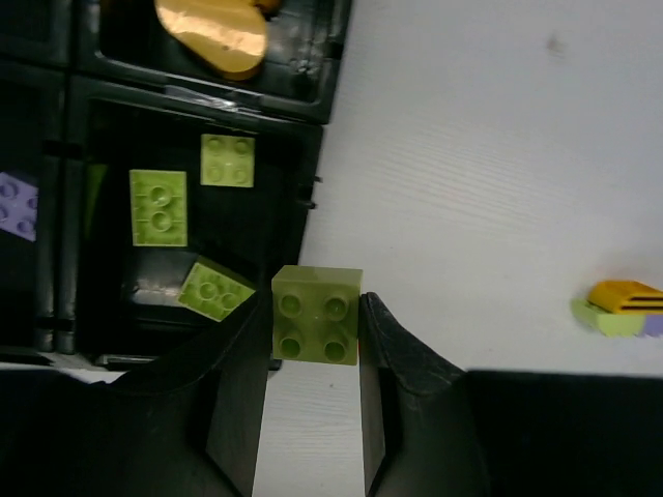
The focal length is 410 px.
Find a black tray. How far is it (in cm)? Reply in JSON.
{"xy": [118, 305], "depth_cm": 27.6}
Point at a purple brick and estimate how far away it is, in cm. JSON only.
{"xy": [17, 194], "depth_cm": 23.2}
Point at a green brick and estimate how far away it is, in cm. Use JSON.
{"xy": [316, 299], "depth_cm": 14.1}
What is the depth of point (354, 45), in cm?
26.9
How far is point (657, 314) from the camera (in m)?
0.338
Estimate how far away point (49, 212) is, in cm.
18.9
